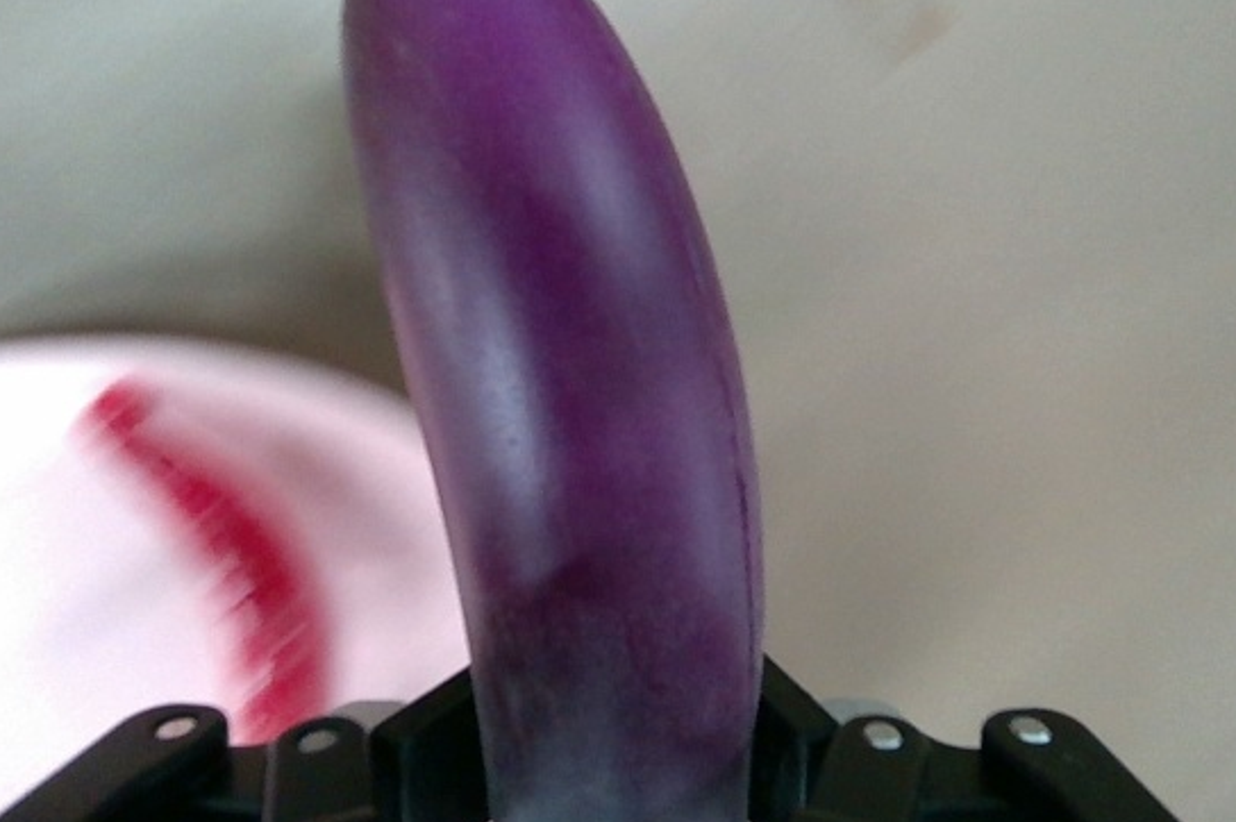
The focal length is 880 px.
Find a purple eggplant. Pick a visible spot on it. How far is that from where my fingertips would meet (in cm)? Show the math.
Where the fingertips would meet: at (631, 651), depth ≈ 16.4 cm
Purple eggplant: at (560, 319), depth ≈ 9.3 cm
Forward = object depth − fingertip depth = 9.3 − 16.4 = -7.1 cm
Right of the fingertips ≈ -0.3 cm
Down from the fingertips ≈ -6.2 cm
Straight-line distance = √(forward² + right² + down²) = √((-7.1)² + (-0.3)² + (-6.2)²) = 9.4 cm
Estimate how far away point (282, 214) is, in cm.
18.3
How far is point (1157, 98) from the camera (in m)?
0.241
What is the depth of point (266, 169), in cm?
18.0
